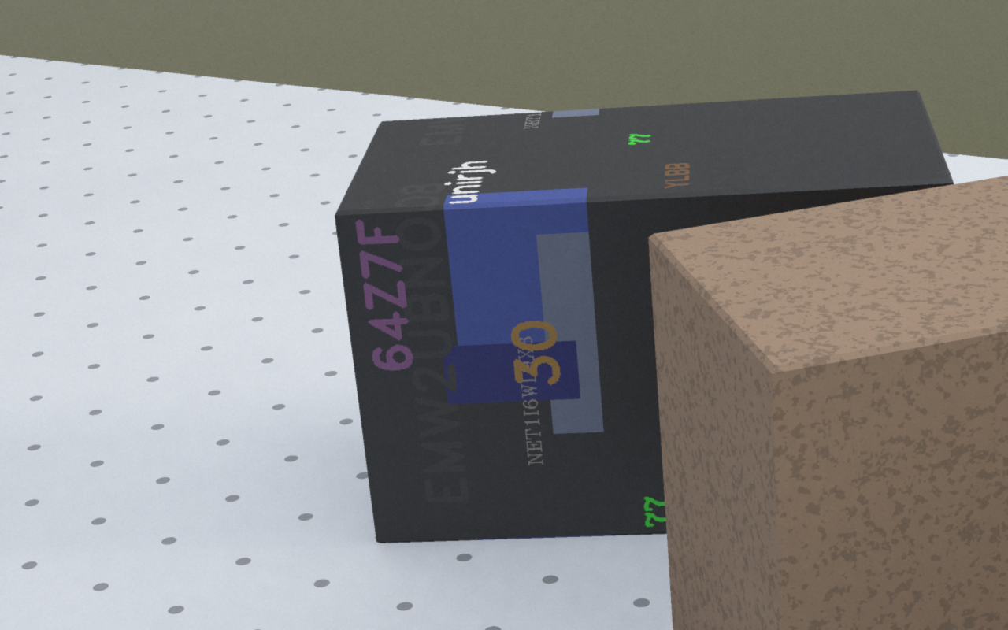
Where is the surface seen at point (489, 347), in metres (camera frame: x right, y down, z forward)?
(-0.003, 0.007, 0.405)

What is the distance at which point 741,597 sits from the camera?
1.022 ft

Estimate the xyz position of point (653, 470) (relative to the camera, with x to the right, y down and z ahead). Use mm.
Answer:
(32, 33, 413)

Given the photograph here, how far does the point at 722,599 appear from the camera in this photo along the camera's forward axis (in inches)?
12.72

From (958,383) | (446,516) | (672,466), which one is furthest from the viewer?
(446,516)

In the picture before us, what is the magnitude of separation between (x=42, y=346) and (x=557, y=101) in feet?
8.718

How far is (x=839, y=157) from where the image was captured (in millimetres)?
400

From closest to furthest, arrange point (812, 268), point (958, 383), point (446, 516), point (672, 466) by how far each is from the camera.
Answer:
point (958, 383)
point (812, 268)
point (672, 466)
point (446, 516)

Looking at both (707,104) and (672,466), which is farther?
(707,104)

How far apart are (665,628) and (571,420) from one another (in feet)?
0.165

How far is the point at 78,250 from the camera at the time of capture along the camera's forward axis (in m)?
0.623

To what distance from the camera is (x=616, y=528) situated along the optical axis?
1.377 feet

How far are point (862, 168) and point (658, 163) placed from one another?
0.043 meters

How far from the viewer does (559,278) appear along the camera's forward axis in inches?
15.67

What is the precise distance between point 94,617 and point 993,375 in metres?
0.209

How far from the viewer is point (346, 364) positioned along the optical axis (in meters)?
0.520

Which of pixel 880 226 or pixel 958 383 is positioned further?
pixel 880 226

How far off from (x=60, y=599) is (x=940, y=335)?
0.217 meters

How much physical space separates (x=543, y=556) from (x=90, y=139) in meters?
0.381

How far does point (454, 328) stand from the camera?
40.5cm

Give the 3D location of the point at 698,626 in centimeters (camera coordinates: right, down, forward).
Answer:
(3.4, 5.5, 34.2)

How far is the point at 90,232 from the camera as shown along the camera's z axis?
638 mm
